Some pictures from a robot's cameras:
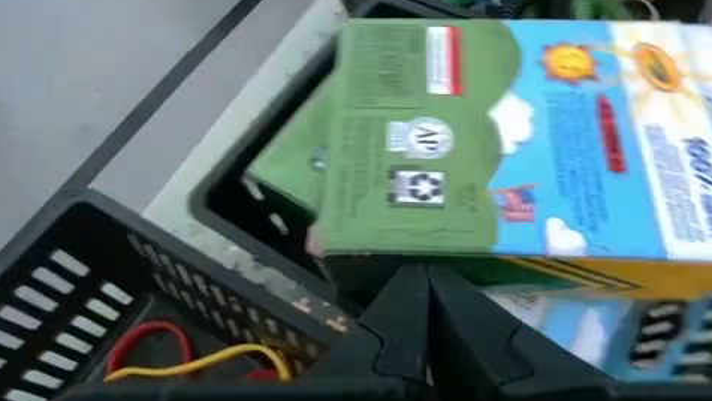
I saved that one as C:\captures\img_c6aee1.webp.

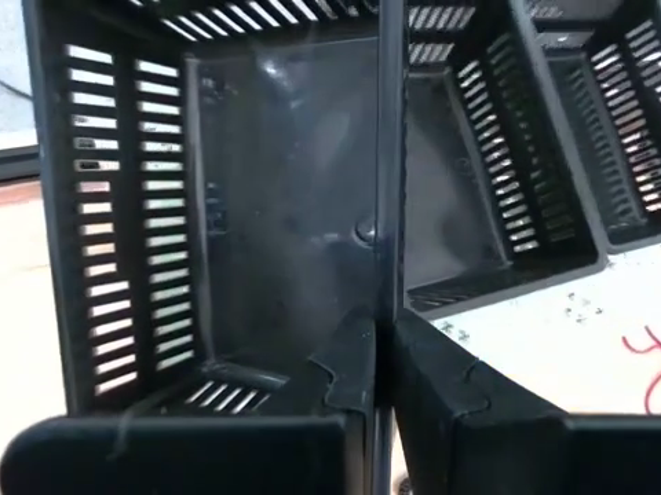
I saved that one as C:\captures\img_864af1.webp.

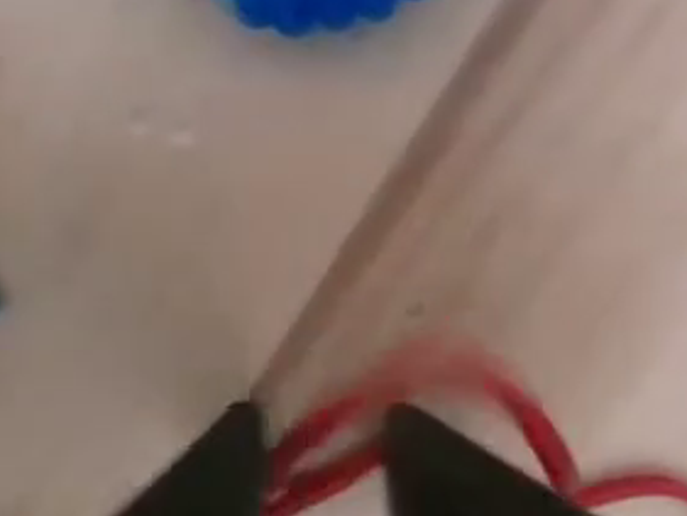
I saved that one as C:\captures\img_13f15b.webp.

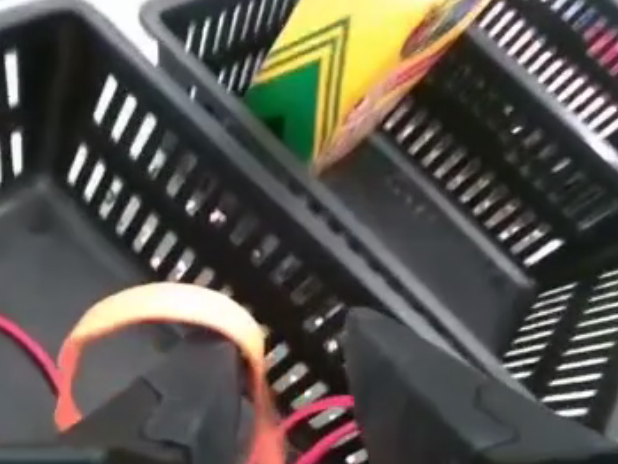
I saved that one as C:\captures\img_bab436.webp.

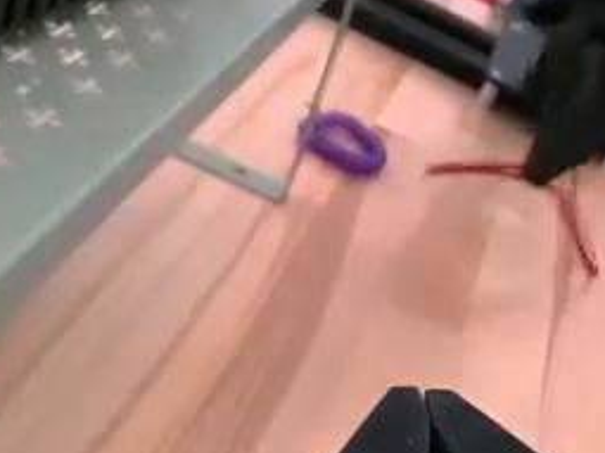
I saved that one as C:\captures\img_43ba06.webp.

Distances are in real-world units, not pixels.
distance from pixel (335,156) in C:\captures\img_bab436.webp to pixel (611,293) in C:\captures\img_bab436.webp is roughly ninety-nine millimetres
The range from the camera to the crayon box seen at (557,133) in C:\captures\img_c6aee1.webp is one hundred fourteen millimetres.
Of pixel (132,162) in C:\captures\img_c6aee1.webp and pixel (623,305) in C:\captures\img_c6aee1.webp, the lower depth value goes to pixel (623,305) in C:\captures\img_c6aee1.webp.
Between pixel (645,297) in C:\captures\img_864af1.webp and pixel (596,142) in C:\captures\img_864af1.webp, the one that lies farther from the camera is pixel (645,297) in C:\captures\img_864af1.webp.
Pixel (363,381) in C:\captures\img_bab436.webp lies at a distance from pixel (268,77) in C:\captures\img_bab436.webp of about ninety-three millimetres.
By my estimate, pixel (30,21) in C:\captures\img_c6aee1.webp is one thousand eight hundred fifty-six millimetres from the camera.
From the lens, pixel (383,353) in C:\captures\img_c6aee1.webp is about sixty-five millimetres away.
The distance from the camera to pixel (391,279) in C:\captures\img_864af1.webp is ninety-nine millimetres.
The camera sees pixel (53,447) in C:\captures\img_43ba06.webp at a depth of two hundred sixty-nine millimetres.
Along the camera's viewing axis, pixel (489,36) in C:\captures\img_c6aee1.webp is one hundred thirty-one millimetres out.
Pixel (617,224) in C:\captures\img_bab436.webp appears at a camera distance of two hundred nine millimetres.
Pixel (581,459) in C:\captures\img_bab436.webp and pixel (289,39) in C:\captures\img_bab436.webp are one hundred twenty-three millimetres apart.
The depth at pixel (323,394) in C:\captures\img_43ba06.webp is three hundred twenty-three millimetres.
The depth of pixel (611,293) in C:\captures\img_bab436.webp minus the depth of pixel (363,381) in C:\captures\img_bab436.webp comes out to ninety-eight millimetres.
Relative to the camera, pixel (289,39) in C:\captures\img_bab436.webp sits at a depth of one hundred forty-six millimetres.
